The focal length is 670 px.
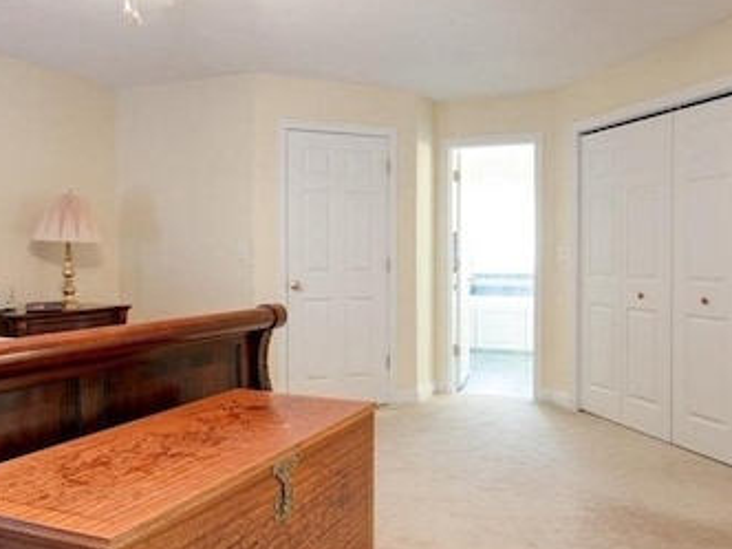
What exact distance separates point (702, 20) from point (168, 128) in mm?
3514

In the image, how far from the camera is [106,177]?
5.00m

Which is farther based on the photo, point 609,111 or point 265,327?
point 609,111

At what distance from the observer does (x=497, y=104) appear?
16.6 feet

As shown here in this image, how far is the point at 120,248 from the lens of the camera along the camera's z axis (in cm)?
508

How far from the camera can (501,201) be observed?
302 inches

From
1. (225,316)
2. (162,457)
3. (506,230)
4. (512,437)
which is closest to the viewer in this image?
(162,457)

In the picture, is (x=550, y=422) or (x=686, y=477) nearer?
(x=686, y=477)

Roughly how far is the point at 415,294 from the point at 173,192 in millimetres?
1884

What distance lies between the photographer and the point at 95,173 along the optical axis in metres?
4.90

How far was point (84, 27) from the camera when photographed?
3.70 meters

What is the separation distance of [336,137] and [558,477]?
2.78 meters

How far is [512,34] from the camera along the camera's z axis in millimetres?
3567

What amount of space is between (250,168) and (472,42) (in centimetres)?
173

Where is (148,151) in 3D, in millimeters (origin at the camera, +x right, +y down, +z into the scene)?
(-1529, -888, 4964)

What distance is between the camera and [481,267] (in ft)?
25.4

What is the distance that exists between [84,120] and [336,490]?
3.75 m

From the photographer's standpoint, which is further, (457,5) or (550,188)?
(550,188)

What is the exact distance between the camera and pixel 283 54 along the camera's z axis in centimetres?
411

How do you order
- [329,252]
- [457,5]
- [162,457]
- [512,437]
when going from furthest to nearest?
1. [329,252]
2. [512,437]
3. [457,5]
4. [162,457]

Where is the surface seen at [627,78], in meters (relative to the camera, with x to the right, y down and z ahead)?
(1.65, -1.23, 4.03)

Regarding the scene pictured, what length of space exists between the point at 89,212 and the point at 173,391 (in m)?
2.37

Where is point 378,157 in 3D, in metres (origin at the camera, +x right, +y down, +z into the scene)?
(0.11, -0.86, 4.93)
